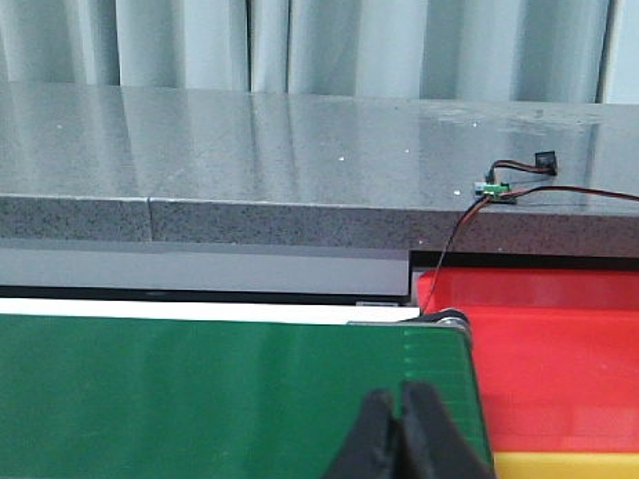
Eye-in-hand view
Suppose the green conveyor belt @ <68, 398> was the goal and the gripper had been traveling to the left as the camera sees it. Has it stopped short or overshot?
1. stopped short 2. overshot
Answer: 1
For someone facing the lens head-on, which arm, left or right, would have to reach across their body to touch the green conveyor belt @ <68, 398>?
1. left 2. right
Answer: 1
